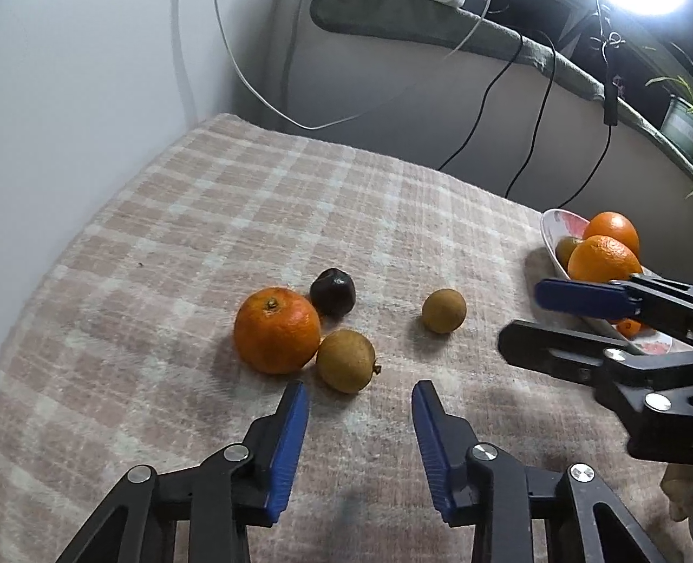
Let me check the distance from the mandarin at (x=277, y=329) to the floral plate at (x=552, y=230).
26 centimetres
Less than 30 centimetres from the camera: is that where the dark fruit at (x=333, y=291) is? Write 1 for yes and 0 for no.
1
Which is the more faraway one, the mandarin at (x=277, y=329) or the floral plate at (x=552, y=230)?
the floral plate
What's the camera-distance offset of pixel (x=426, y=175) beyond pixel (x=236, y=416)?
19 centimetres
